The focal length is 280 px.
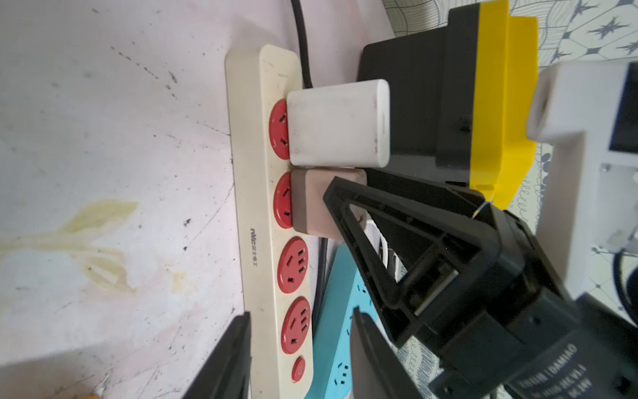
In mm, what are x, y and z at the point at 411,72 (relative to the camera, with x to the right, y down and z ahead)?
(103, -134, 308)

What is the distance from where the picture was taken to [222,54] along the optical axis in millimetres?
162

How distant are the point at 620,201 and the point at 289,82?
0.168 m

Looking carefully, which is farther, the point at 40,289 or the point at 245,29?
the point at 245,29

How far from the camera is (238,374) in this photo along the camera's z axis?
81mm

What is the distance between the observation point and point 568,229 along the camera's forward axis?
0.391 ft

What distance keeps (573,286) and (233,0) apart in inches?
8.67

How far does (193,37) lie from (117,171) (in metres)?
0.079

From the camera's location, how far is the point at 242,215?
0.187 meters

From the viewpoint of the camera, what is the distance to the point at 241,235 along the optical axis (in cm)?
19.2

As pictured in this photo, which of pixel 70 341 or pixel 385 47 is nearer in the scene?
pixel 70 341

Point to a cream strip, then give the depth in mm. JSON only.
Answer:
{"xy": [254, 190], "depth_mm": 177}

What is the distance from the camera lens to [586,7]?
440 millimetres

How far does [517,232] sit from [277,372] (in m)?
0.172

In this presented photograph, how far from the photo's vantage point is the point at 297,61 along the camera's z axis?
0.183 meters

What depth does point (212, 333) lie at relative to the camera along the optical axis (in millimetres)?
181

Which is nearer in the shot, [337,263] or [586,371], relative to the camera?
[586,371]

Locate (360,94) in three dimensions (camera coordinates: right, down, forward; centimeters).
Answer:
(2.2, -5.5, 15.0)
